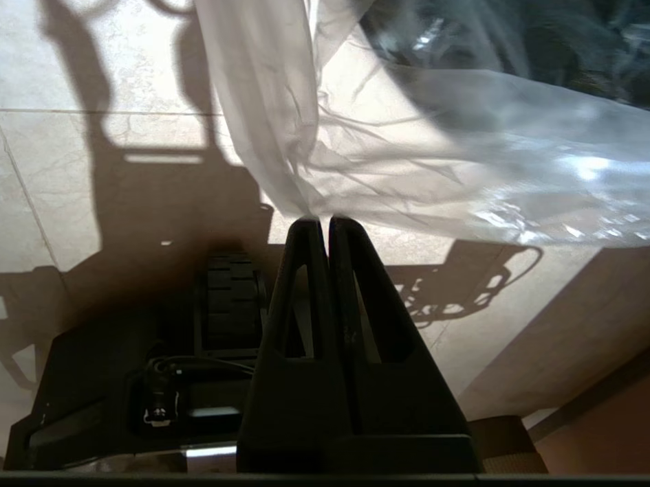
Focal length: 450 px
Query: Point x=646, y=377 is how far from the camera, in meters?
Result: 1.047m
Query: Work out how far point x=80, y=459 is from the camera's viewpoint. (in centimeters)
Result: 36.3cm
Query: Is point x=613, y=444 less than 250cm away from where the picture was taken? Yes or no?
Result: yes
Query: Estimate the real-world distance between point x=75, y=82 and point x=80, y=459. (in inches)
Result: 12.9in
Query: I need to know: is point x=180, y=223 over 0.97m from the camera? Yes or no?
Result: no
